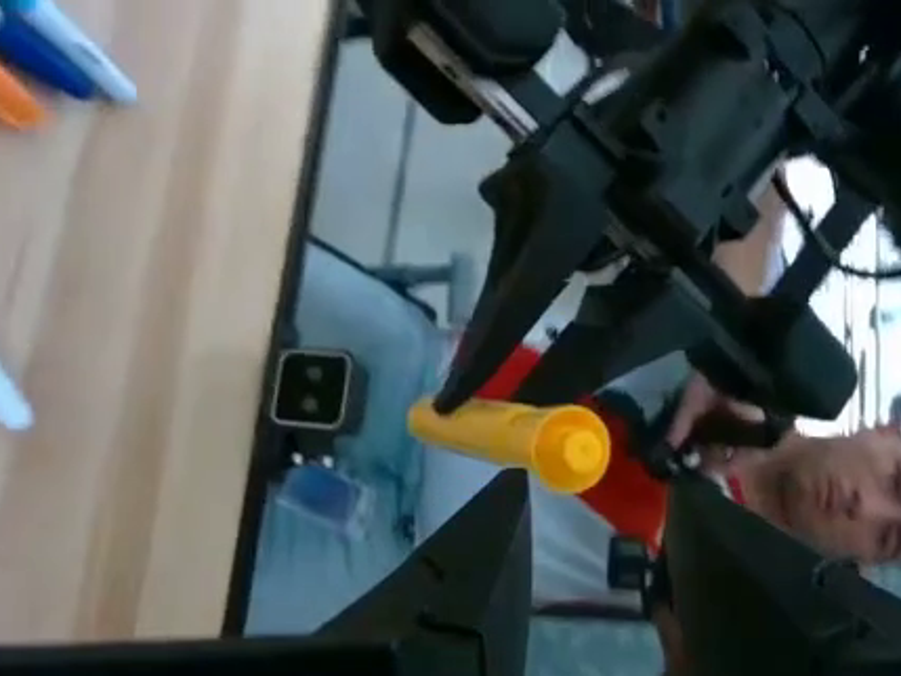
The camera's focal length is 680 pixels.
[request] Determine whether the yellow marker near [547, 439] is within 70 mm of the end-effector fingertips. Format: JSON
[reply] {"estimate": true}
